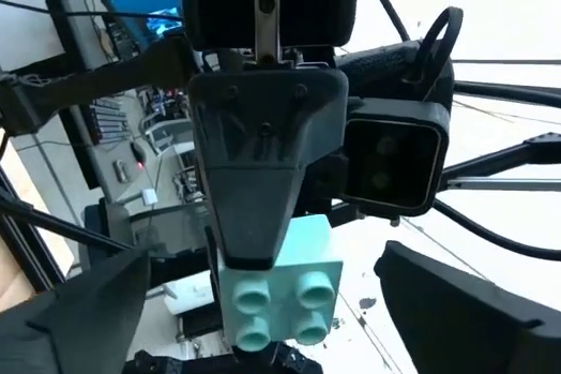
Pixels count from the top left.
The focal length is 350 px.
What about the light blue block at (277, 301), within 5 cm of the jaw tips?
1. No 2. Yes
2. Yes
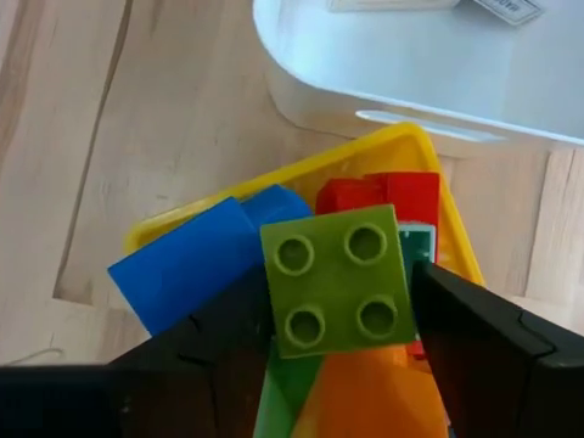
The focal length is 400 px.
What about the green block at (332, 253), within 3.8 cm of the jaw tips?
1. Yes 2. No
1. Yes
